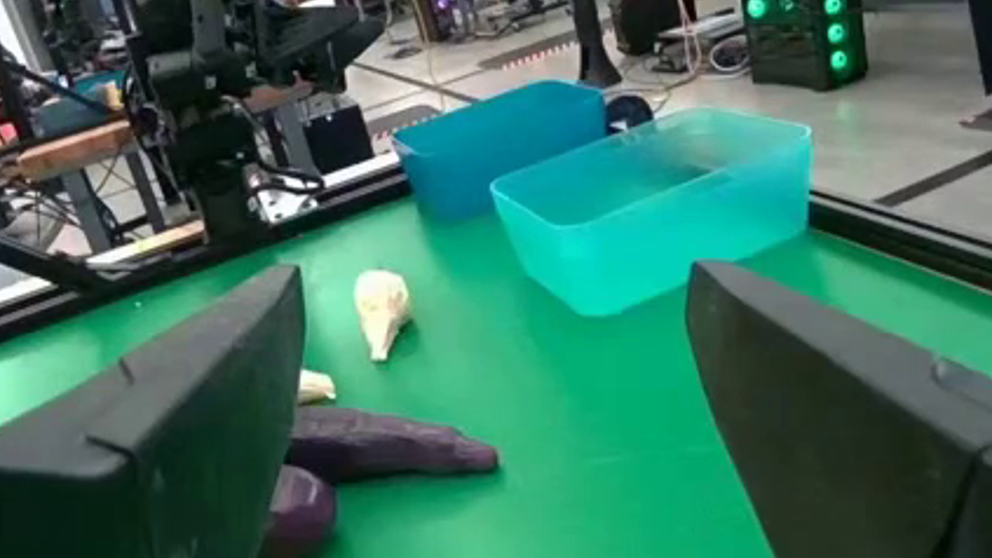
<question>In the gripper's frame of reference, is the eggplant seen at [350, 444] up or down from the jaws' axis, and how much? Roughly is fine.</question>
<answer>20 centimetres down</answer>
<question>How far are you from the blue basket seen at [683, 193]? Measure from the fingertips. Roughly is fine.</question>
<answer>38 centimetres</answer>
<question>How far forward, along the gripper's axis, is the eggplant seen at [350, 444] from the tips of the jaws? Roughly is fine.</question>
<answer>21 centimetres</answer>
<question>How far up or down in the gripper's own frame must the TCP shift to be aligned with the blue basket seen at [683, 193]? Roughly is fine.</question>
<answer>11 centimetres down</answer>
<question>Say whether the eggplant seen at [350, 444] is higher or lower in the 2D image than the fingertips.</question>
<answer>Lower</answer>
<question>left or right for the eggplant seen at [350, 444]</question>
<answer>Left</answer>
